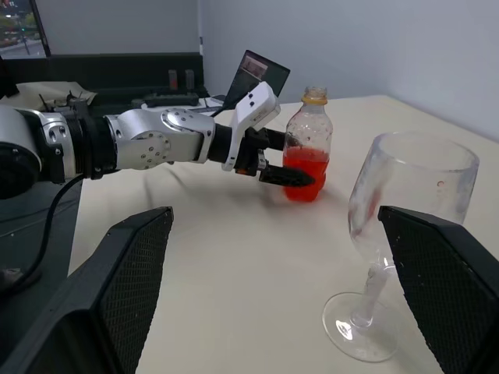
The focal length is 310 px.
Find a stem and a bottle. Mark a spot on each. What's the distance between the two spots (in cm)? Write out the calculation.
Stem: pixel (361, 317), depth ≈ 26.6 cm
Bottle: pixel (309, 130), depth ≈ 36.6 cm
Gap in the image plane ≈ 18.3 cm
Depth gap = 36.6 − 26.6 = 10.0 cm
Total distance = √(gap in the image plane² + depth gap²) = √(18.3² + 10.0²) = 20.9 cm
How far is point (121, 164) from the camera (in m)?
0.330
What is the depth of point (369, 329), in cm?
27.2
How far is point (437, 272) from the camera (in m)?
0.074
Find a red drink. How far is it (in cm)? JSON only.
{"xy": [310, 160], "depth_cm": 38.9}
